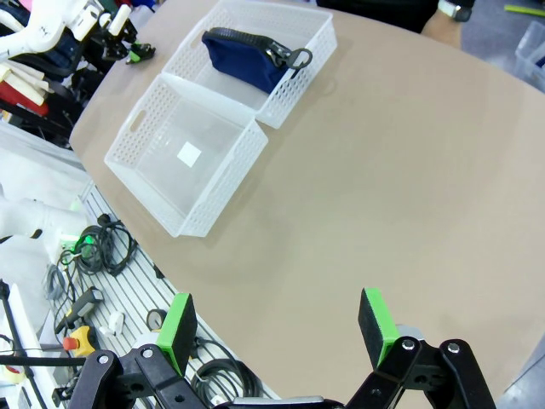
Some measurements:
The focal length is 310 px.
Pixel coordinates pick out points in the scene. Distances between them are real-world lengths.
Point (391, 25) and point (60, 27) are 72.4cm apart.
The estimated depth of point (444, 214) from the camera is 35.6cm.
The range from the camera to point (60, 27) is 51.4cm.
